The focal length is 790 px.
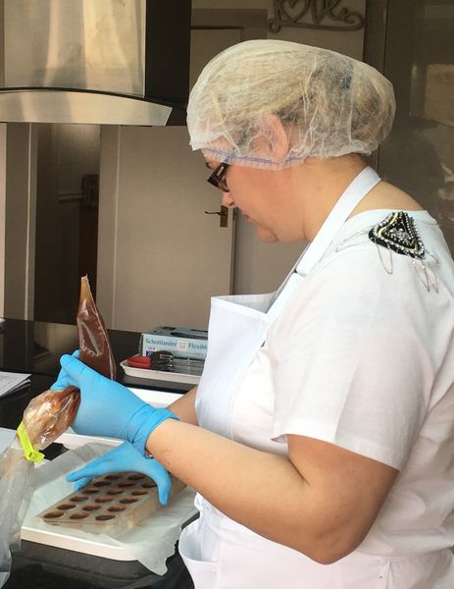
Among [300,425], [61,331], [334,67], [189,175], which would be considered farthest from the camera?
[189,175]

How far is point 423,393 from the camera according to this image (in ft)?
2.88

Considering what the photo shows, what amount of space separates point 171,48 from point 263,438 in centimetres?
148

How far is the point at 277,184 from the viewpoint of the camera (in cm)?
105

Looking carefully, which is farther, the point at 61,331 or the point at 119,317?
the point at 119,317

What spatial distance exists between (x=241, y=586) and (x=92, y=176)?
221 inches

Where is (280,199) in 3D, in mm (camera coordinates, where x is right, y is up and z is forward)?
(72, 127, 1062)

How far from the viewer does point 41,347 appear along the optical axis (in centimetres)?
244

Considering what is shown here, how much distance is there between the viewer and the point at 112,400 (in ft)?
3.65

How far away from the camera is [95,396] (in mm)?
1130

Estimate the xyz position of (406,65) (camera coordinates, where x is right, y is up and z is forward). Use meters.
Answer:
(0.82, 1.04, 3.61)

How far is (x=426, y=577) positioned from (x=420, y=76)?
9.64ft

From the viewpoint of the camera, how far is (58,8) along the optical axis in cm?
204

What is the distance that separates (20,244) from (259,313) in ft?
11.7

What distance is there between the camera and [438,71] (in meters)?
3.57

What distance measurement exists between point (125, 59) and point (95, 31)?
106mm

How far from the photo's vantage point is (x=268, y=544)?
3.53 ft

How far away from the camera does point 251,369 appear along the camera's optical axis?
104 centimetres

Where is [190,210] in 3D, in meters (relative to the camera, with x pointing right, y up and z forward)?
(-0.21, 0.49, 4.66)

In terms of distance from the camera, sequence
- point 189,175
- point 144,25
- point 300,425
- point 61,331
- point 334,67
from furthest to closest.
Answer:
point 189,175, point 61,331, point 144,25, point 334,67, point 300,425

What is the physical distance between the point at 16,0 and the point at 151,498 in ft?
4.69

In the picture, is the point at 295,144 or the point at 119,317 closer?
the point at 295,144

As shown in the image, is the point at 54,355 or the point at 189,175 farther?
the point at 189,175
